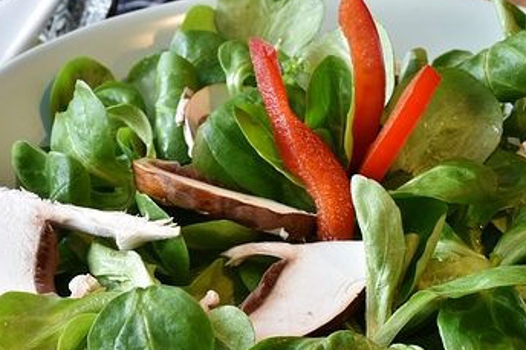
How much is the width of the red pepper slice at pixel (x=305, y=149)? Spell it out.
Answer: one centimetre
